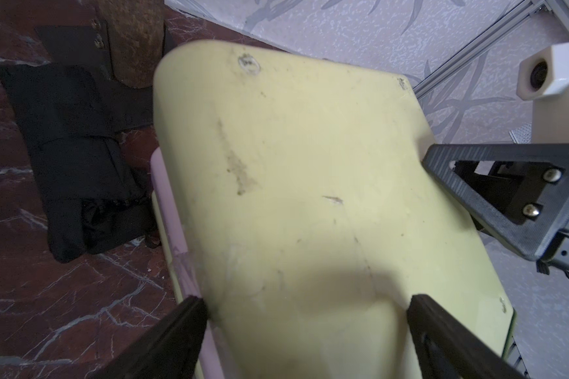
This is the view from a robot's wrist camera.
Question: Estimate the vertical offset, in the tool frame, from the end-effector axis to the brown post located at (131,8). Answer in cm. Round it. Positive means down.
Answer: -13

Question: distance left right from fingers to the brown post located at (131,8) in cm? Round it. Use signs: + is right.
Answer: -16

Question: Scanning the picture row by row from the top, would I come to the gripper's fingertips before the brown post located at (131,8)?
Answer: no

